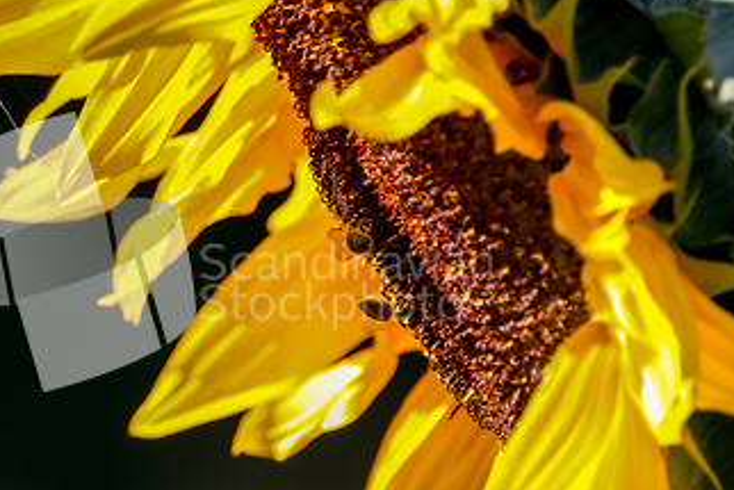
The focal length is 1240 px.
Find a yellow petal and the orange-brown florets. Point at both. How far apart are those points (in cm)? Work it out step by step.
Yellow petal: pixel (215, 176), depth ≈ 27.1 cm
Orange-brown florets: pixel (431, 203), depth ≈ 22.4 cm
Offset in the image plane ≈ 3.9 cm
Depth offset = 27.1 − 22.4 = 4.7 cm
Total distance = √(offset in the image plane² + depth offset²) = √(3.9² + 4.7²) = 6.1 cm
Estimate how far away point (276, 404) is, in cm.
27.5
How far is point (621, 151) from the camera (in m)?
0.196
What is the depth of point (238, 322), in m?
0.271
